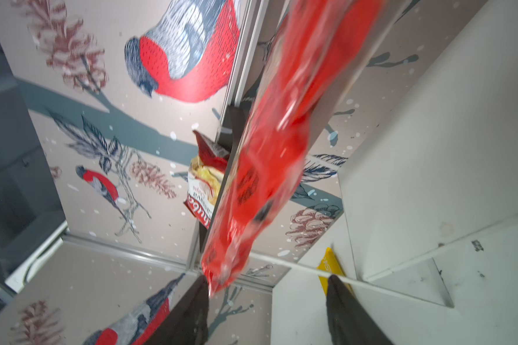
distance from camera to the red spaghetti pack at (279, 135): 85 millimeters
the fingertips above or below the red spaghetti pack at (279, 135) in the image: below
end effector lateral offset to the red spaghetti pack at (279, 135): 6 millimeters right
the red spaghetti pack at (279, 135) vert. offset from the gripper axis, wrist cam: 63 millimeters up
